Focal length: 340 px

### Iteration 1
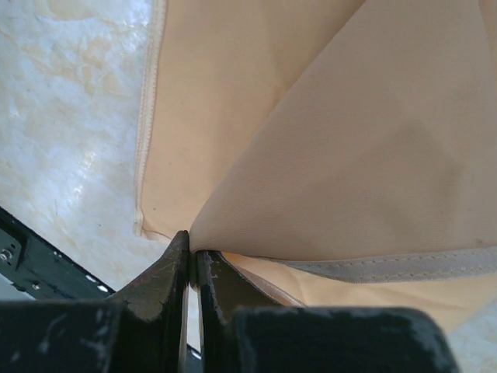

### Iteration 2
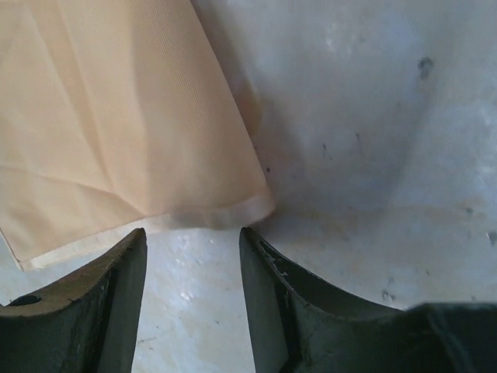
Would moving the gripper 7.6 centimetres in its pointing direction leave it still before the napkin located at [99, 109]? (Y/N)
N

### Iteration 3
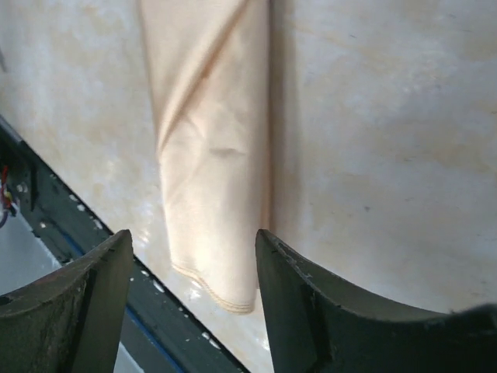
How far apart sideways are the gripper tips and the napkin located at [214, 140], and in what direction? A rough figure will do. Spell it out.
One centimetre right
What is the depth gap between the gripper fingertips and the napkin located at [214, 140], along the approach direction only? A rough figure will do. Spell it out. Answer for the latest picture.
Six centimetres
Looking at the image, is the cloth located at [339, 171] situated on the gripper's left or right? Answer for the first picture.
Right
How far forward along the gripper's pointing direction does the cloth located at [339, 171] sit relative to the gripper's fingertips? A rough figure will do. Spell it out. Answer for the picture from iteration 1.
Three centimetres
